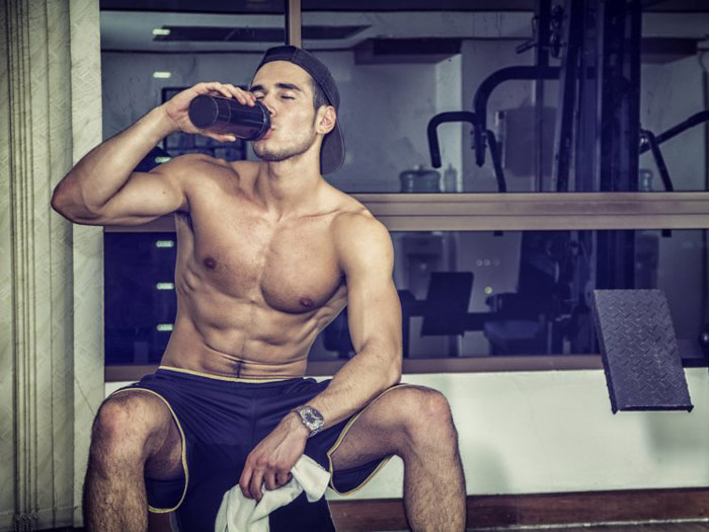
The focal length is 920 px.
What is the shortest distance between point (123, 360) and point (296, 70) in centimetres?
107

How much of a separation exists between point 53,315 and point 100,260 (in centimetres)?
20

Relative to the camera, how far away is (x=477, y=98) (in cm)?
301

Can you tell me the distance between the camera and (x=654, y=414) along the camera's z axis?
279cm

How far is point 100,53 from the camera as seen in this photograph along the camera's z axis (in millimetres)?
2551

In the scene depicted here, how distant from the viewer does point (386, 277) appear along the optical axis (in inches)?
82.5

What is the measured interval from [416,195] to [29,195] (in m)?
1.08

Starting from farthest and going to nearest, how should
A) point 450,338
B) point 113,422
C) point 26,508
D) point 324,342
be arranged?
1. point 450,338
2. point 324,342
3. point 26,508
4. point 113,422

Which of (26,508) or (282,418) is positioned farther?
(26,508)

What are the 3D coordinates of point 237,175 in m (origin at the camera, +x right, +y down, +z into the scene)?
(-0.29, -0.22, 2.25)

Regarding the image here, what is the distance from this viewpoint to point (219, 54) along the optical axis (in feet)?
12.5

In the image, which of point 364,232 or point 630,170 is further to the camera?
point 630,170

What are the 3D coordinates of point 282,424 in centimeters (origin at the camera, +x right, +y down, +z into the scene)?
(-15, 32, 188)

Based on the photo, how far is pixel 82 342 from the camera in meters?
2.58

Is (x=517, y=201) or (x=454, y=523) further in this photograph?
(x=517, y=201)

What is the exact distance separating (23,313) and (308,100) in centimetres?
102

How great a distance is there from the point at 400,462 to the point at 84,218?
3.96 feet

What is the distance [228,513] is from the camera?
5.96 ft

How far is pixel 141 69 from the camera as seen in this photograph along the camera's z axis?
3209mm

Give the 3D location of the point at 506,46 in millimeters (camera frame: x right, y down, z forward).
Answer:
(693, -999, 4188)

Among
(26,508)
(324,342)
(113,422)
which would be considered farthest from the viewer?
(324,342)

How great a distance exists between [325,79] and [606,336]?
93cm

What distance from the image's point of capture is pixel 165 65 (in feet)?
11.8
